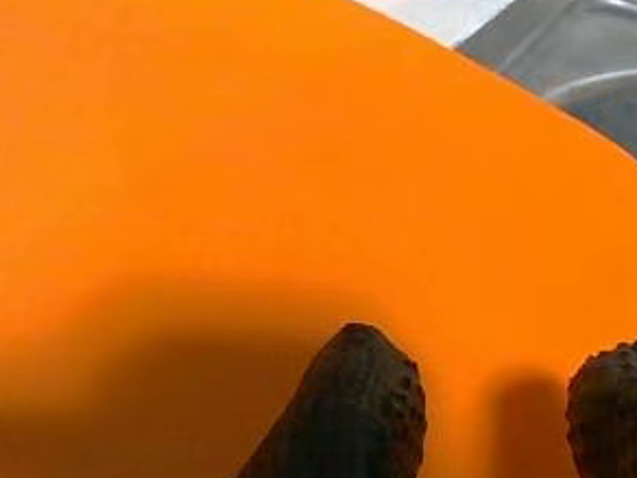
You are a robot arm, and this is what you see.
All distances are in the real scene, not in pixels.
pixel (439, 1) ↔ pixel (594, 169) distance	18.3 cm
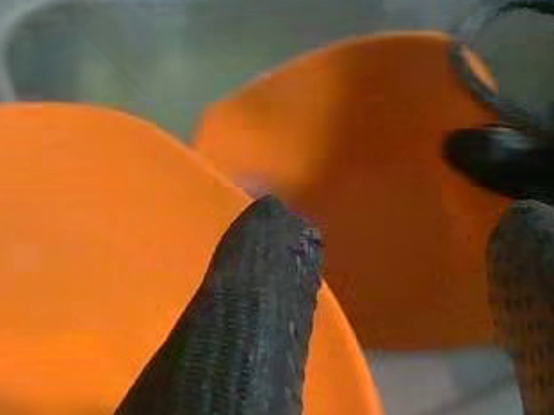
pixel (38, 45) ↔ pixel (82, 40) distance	3.6 cm
